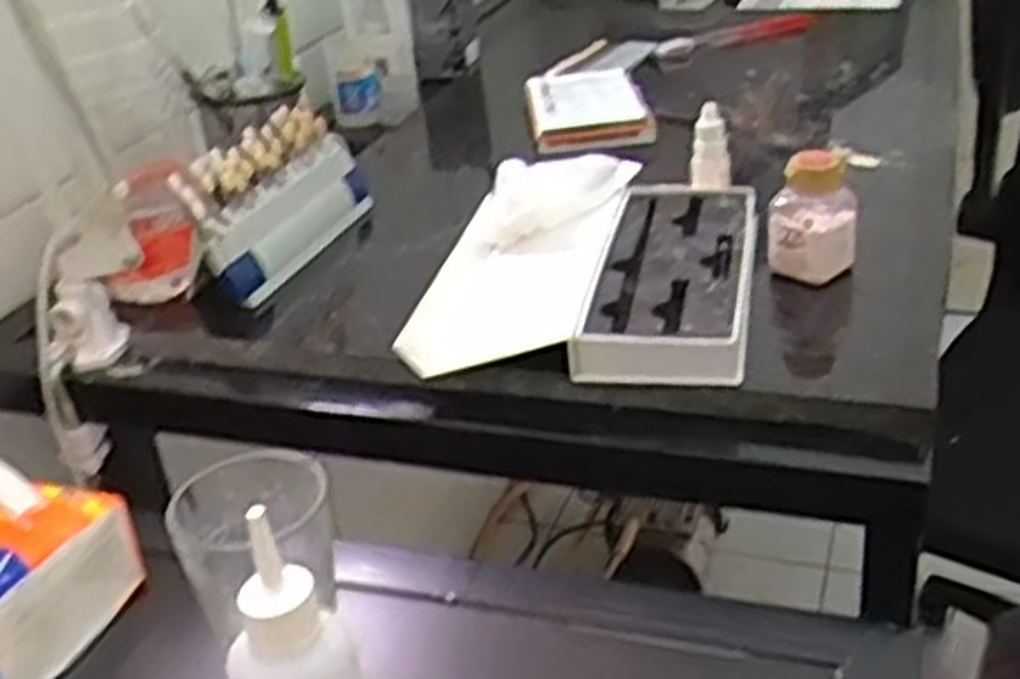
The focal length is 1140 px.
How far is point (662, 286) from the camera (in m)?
0.661
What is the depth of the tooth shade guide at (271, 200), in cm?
76.8
